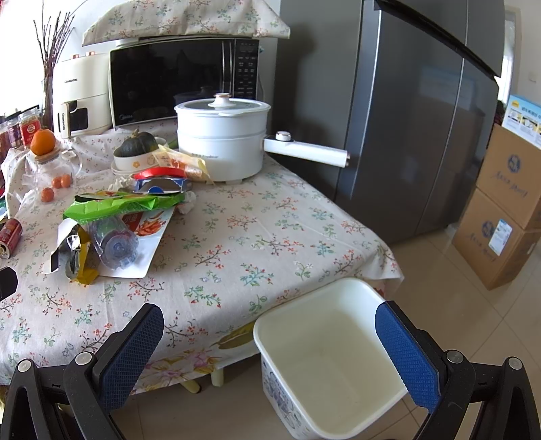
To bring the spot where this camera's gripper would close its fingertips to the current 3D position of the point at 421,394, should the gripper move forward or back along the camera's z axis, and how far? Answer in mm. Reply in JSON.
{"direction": "back", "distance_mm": 75}

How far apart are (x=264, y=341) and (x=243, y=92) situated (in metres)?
0.685

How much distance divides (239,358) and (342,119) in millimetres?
623

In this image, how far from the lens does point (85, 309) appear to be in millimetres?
254

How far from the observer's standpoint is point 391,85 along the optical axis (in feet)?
1.559

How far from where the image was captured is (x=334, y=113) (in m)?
0.598

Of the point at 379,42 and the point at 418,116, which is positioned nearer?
the point at 379,42

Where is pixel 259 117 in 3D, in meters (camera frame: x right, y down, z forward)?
(-0.024, -0.250, 0.491)

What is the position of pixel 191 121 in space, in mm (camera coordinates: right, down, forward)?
(-174, -234, 460)

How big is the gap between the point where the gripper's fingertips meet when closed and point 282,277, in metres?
0.217

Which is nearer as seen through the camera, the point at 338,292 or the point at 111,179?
the point at 338,292

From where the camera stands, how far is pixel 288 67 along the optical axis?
718mm

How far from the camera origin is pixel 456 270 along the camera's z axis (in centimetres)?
76.2

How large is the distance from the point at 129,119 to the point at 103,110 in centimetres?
16.1

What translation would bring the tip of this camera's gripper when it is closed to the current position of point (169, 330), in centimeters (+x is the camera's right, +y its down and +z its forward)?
(-12.8, 9.4, 12.6)

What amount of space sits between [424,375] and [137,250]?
0.374 meters

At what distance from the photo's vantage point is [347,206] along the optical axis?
64.4 centimetres

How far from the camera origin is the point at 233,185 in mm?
582

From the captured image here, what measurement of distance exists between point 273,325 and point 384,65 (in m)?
0.637

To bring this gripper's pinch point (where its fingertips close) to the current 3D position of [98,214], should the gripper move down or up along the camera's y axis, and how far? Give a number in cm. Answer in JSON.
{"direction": "up", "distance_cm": 5.4}

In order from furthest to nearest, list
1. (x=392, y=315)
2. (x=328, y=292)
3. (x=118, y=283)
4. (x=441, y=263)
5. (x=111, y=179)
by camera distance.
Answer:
(x=441, y=263)
(x=111, y=179)
(x=328, y=292)
(x=118, y=283)
(x=392, y=315)

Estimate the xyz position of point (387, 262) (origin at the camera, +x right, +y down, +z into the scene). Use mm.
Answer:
(229, 70, 409)

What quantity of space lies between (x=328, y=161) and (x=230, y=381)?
0.569m

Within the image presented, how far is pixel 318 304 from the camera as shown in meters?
0.375

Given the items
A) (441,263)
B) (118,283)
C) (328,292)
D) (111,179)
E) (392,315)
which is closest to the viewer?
(392,315)

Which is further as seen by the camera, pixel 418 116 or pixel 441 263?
pixel 441 263

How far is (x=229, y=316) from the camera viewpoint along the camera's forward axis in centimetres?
28.7
